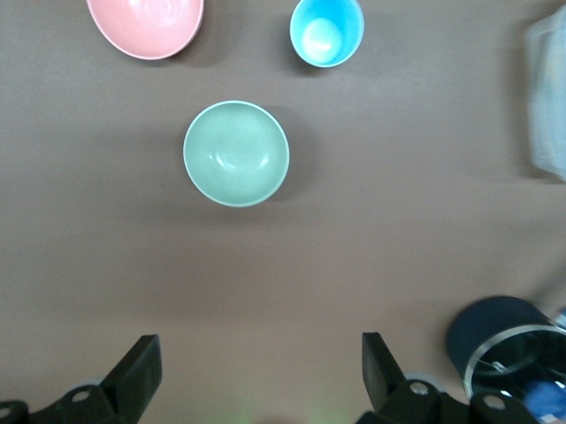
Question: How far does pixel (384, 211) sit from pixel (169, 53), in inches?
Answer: 14.1 inches

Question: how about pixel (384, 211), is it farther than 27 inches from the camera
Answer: no

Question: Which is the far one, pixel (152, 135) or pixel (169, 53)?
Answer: pixel (152, 135)

